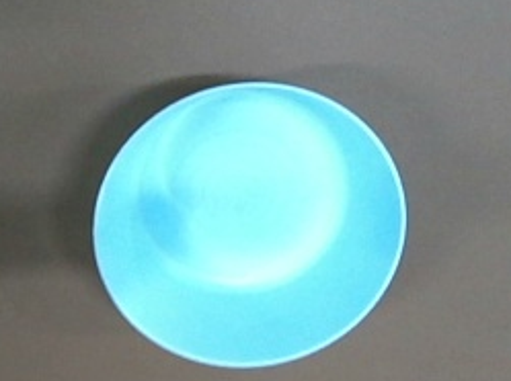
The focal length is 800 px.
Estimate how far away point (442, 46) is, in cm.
32.3
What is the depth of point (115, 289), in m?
0.337
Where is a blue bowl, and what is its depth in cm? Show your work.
Pixel: (249, 232)
Opposite edges: (142, 332), (356, 117)
Apparent size = √((356 − 142)² + (332 − 117)²) = 303 px
True size ≈ 12.5 cm
Distance from the camera = focal length × true size / apparent size = 800 × 12.5 / 303 = 33.0 cm
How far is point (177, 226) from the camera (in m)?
0.353
